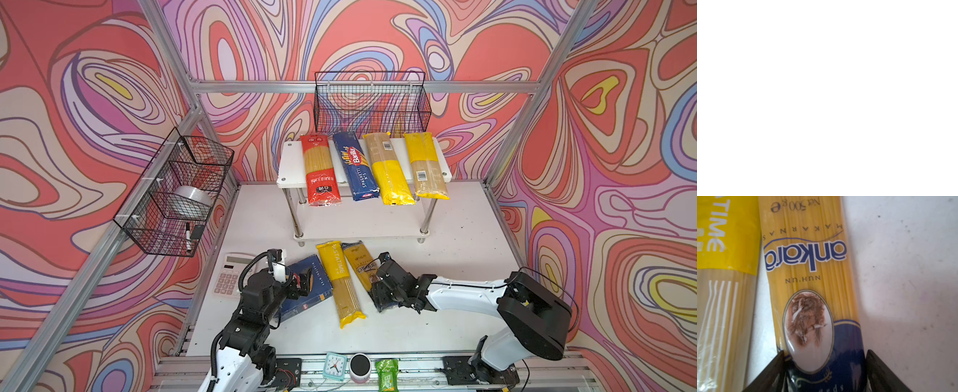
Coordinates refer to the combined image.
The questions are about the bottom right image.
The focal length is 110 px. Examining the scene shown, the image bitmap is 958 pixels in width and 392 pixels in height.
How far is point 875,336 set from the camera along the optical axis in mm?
103

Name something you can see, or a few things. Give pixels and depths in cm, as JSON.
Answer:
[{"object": "blue-and-gold bag", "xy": [809, 264], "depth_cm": 9.0}]

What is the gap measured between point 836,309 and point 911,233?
98 mm

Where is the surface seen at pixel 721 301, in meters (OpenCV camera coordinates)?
(-0.097, 0.006, 0.097)

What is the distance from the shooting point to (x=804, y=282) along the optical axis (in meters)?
0.09

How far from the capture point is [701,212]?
4.13 inches

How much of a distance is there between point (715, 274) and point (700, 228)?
48 mm

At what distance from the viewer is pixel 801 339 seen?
0.08 metres

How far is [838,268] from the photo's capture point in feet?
0.30

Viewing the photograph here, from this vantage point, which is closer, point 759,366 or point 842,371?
point 842,371

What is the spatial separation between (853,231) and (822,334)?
98 mm

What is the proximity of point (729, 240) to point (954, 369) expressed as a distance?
0.738ft

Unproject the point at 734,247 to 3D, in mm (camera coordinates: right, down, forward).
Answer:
(-90, -43, 104)

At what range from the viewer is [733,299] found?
0.10 m

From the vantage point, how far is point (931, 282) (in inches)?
3.94

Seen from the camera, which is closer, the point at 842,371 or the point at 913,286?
the point at 842,371

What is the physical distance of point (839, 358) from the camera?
79 millimetres
